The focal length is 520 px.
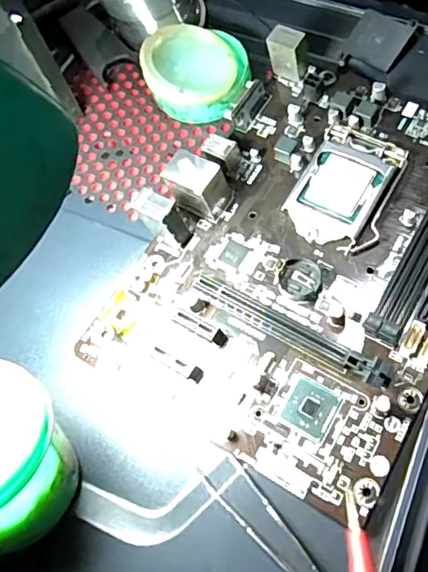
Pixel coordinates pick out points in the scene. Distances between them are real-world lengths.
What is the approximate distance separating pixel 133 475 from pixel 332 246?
0.491ft

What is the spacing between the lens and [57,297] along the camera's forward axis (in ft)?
1.00

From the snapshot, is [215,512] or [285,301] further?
[285,301]

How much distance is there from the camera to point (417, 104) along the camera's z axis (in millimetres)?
290

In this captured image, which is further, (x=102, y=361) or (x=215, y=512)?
(x=102, y=361)

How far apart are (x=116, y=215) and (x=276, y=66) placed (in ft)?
0.45

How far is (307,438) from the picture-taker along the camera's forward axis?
241 mm

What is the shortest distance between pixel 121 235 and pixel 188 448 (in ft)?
0.42

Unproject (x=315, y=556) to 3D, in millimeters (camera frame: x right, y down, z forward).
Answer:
(44, 113, 219)

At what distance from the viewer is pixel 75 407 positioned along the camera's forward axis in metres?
0.28

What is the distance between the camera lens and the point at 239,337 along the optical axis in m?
0.27

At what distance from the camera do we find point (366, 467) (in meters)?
0.23

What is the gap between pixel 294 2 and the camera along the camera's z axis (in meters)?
0.34

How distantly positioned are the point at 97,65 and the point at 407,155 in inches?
8.16

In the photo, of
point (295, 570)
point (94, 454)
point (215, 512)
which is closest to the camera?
point (295, 570)

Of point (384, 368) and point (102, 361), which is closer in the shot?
point (384, 368)

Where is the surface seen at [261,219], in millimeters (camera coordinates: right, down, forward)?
(29, -38, 292)

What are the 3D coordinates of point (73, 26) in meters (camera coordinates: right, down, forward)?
(-0.091, -0.174, 0.358)

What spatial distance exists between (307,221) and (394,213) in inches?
1.88

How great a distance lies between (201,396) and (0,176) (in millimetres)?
156

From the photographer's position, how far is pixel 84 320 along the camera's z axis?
0.964 ft

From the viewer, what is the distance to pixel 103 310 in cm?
29.4

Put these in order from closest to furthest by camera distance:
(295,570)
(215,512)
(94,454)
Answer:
(295,570) → (215,512) → (94,454)
